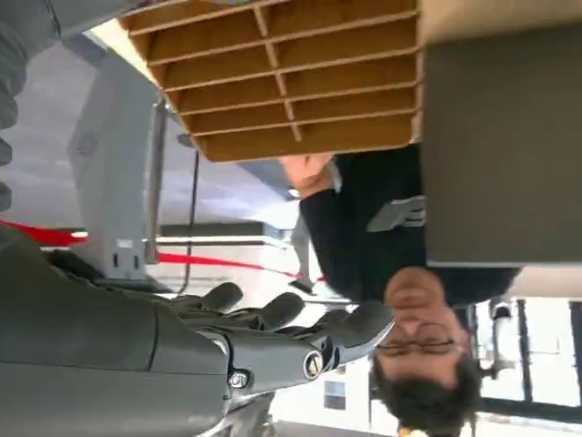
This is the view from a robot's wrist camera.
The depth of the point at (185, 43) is 29.7 centimetres.
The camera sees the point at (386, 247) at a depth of 96.8 centimetres.
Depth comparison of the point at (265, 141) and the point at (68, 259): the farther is the point at (68, 259).
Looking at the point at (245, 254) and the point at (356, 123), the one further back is the point at (245, 254).
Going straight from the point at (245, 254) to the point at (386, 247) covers 505.8 centimetres.
